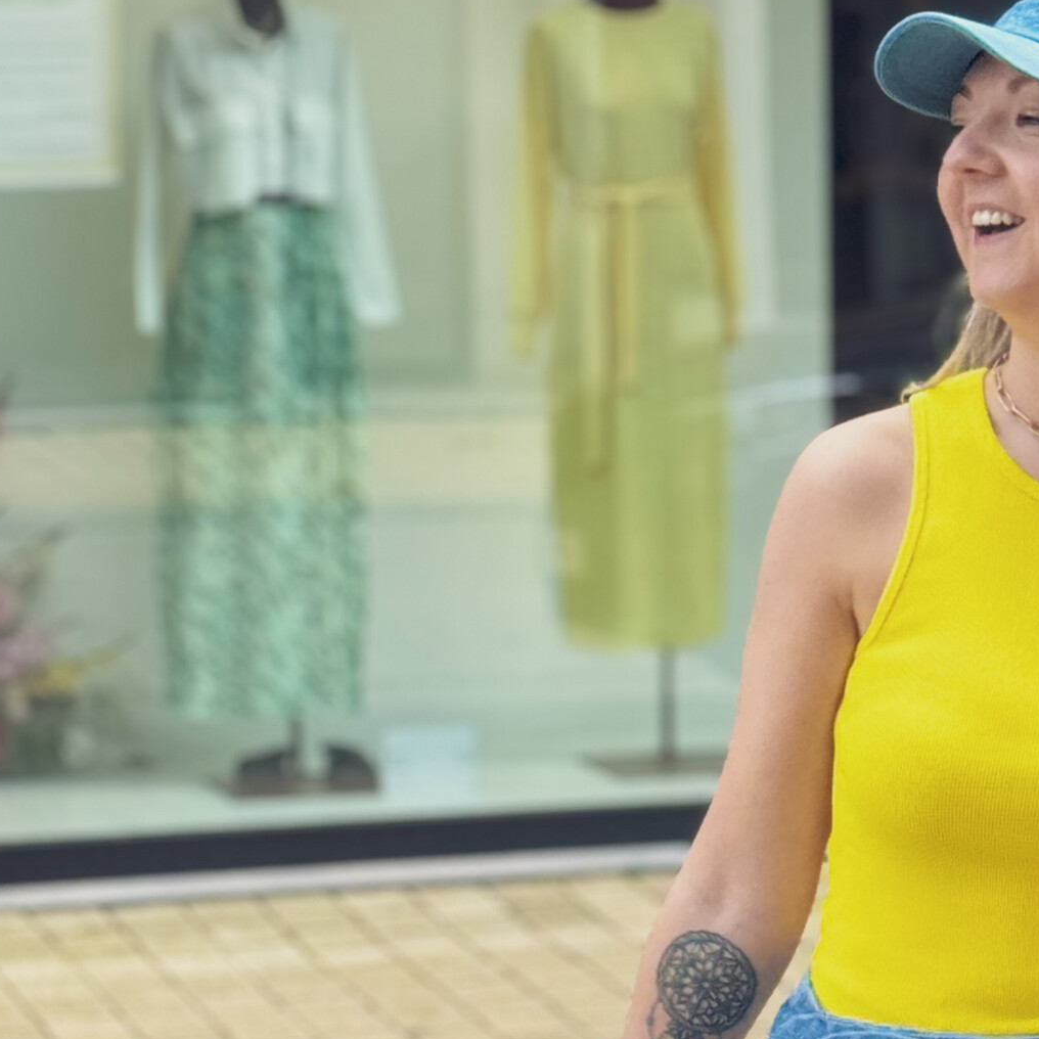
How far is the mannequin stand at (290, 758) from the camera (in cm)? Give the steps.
Edge pixels: (229, 778), (378, 771)
Actual span ≈ 34.8 cm
Span in pixels = √((378 - 229)² + (778 - 771)²) = 149 px
Focal length ≈ 3210 px
Distance from the camera = focal length · actual span / span in pixels = 3210 · 34.8 / 149 = 749.7 cm
